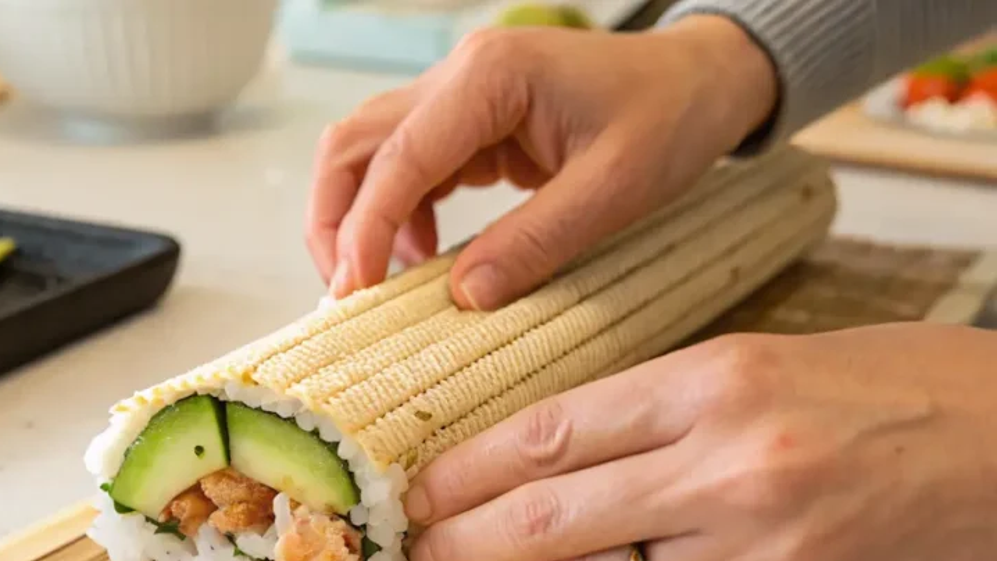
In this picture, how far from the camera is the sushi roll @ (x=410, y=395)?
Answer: 529 millimeters
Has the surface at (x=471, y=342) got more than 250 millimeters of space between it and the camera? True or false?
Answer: true
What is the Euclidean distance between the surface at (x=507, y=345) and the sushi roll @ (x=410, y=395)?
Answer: 45 millimeters
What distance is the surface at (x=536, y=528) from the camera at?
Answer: 496 millimeters
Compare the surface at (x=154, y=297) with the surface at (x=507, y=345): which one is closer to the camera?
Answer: the surface at (x=507, y=345)
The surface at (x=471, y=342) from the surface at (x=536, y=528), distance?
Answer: 77 millimeters
